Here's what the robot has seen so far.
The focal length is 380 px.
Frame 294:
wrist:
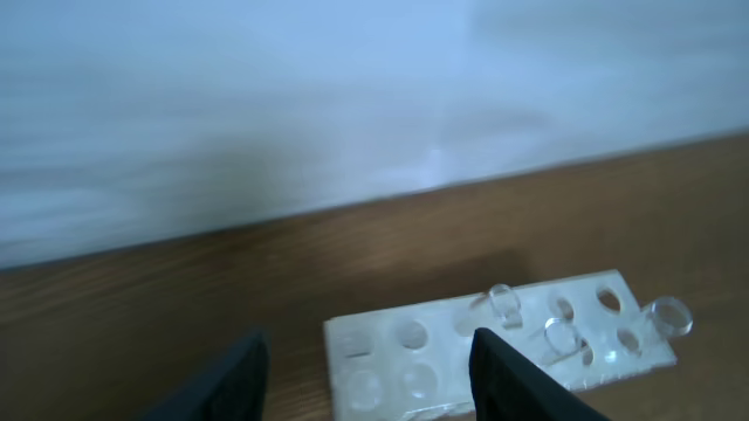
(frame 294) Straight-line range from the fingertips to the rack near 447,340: 121 millimetres.
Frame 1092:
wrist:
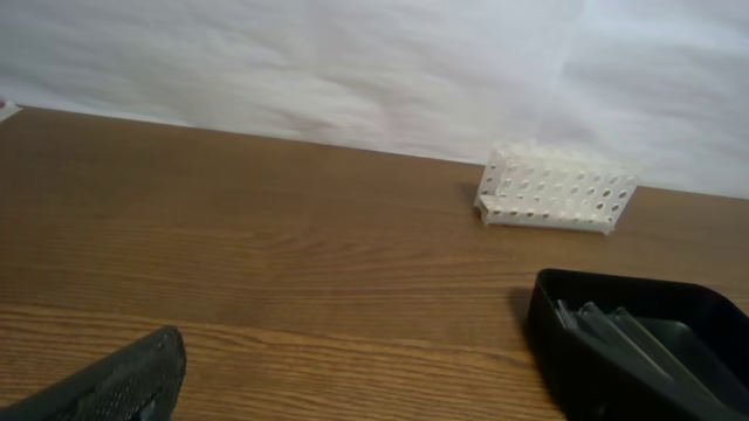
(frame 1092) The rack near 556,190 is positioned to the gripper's right.
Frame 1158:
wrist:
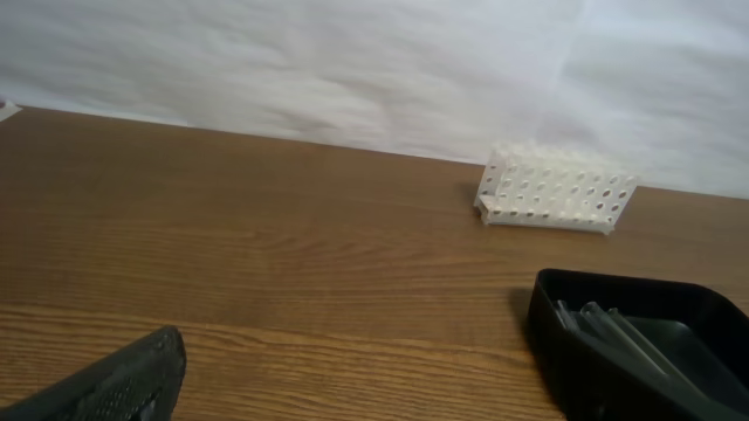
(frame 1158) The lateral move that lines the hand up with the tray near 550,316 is 138 millimetres to the right.
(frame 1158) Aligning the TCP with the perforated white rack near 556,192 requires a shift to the right.
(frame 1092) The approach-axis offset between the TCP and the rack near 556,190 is 370 millimetres.
